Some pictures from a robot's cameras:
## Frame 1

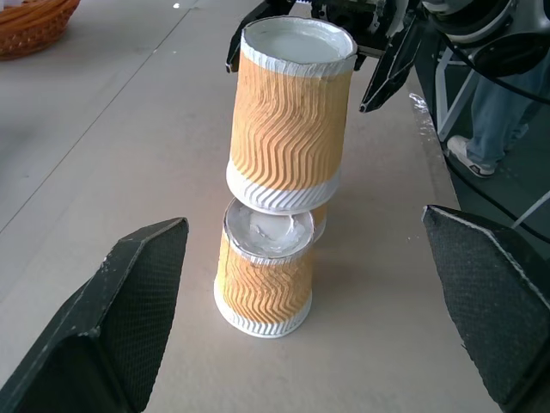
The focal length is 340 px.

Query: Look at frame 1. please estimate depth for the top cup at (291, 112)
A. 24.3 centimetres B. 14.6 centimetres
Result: B. 14.6 centimetres
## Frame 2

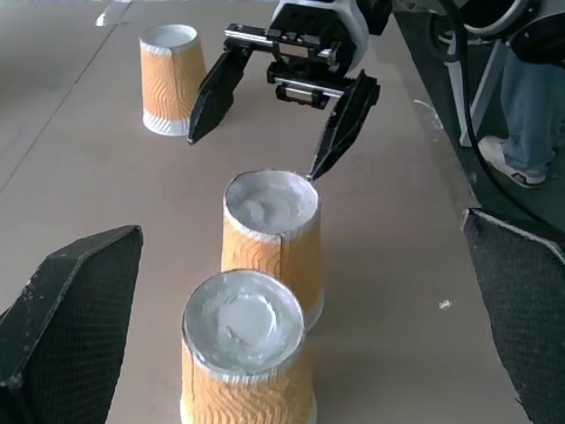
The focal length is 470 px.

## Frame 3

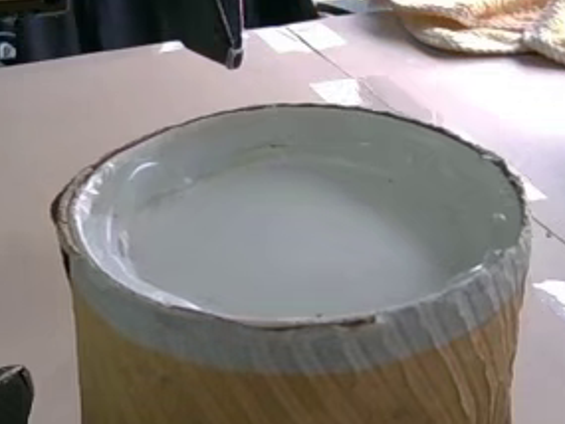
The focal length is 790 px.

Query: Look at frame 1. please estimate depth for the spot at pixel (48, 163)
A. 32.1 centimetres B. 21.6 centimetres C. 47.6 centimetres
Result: A. 32.1 centimetres
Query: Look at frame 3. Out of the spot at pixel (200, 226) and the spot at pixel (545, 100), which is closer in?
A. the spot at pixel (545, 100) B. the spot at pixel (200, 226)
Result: B. the spot at pixel (200, 226)
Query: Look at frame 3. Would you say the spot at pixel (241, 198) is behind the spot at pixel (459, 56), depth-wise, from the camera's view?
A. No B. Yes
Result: A. No
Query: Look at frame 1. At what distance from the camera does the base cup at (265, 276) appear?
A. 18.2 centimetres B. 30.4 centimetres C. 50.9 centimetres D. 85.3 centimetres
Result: A. 18.2 centimetres
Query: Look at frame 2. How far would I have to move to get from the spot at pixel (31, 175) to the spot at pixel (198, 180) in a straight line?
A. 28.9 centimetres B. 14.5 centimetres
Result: B. 14.5 centimetres
